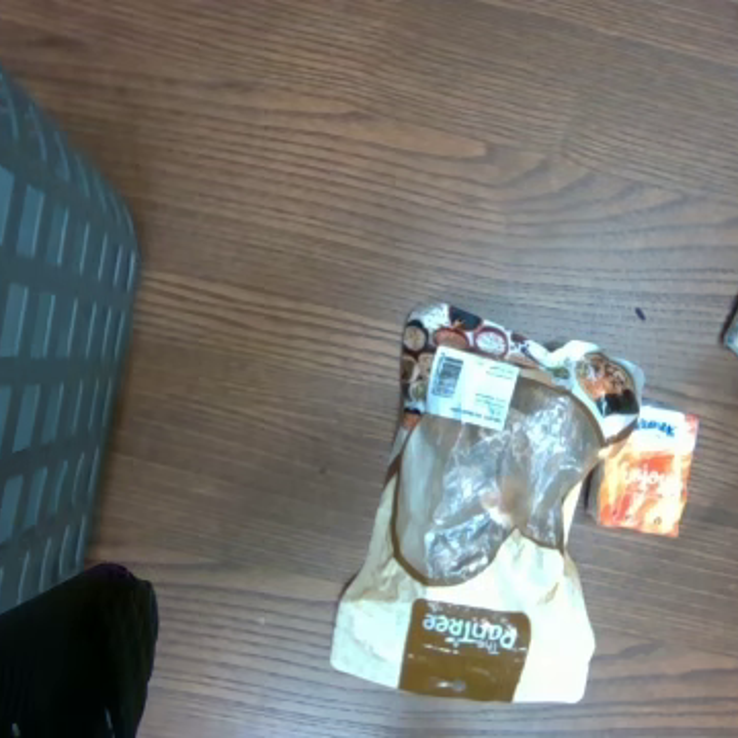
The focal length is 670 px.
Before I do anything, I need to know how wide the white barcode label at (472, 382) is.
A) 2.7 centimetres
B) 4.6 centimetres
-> B)
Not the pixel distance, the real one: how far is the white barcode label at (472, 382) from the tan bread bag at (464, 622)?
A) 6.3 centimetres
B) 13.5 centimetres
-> B)
